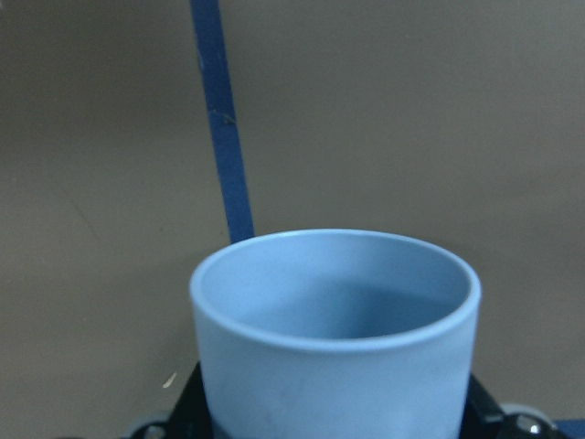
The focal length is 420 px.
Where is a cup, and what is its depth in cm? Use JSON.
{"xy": [335, 333], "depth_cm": 16.4}
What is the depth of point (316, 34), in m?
0.149
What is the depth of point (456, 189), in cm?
15.9
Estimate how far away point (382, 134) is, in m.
0.156
